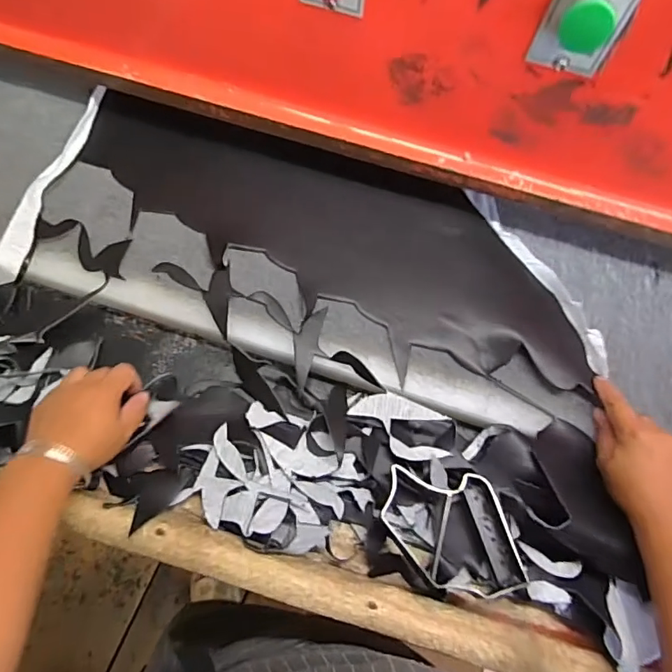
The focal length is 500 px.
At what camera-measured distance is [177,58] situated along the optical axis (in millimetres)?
563

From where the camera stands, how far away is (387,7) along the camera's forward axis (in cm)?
44.9

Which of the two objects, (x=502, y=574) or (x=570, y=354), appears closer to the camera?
(x=502, y=574)

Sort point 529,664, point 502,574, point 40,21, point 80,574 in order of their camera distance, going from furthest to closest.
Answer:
point 80,574 → point 40,21 → point 502,574 → point 529,664

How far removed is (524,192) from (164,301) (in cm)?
42.0

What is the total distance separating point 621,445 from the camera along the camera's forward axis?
18.86 inches

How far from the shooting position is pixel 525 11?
421 mm

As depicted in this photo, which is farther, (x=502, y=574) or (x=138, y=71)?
(x=138, y=71)

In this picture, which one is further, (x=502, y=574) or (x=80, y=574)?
(x=80, y=574)

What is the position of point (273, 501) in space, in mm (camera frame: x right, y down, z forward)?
(-61, 161, 476)

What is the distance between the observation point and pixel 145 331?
22.59 inches

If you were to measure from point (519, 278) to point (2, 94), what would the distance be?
2.288 feet

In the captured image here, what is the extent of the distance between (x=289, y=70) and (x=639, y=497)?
0.544 meters

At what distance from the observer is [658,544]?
43.3 centimetres

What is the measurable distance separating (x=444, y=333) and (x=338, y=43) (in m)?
0.315

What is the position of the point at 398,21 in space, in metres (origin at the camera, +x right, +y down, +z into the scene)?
(0.056, -0.283, 0.457)

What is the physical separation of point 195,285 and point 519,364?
371 millimetres

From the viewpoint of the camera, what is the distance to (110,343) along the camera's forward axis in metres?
0.562

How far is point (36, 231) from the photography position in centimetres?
56.5

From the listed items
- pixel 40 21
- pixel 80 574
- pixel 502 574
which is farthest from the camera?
pixel 80 574

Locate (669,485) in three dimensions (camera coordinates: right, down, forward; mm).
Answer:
(291, 131, 440)

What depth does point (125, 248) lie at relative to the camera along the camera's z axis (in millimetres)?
574

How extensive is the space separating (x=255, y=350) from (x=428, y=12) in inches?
14.00
